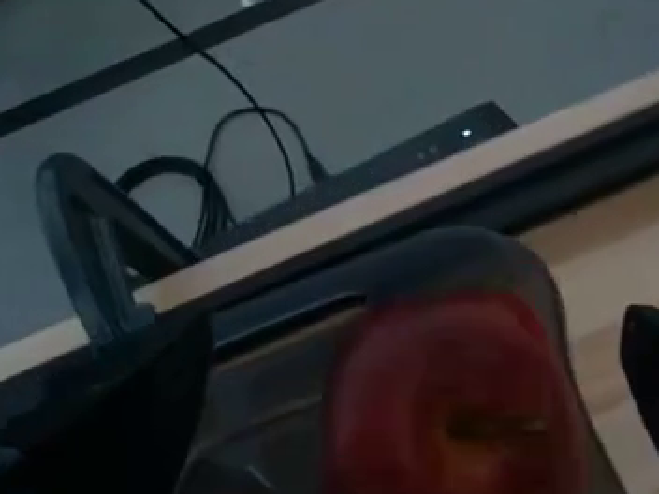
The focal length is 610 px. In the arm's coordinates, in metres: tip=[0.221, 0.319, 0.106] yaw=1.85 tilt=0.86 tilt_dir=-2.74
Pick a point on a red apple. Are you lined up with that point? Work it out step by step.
Red apple: at (459, 423)
Spot straight below the gripper: (432, 366)
Error right in the image ≈ 0.004 m
Error up in the image ≈ -0.011 m
Image right, in the arm's axes = (cos(yaw), sin(yaw)) = (cos(1.85), sin(1.85)) = (-0.276, 0.961)
Image up, in the arm's axes = (-sin(yaw), cos(yaw)) = (-0.961, -0.276)
Move = error right * image right + error up * image up = 0.004 * (-0.276, 0.961) + (-0.011) * (-0.961, -0.276) = (0.009, 0.007) m
Goal = tip + move = (0.221, 0.319) + (0.009, 0.007) = (0.230, 0.326) m
Distance to move = sqrt(0.009^2 + 0.007^2) = 0.011 m
Lined up (within 0.02 m)? 0.011 < 0.02, so yes
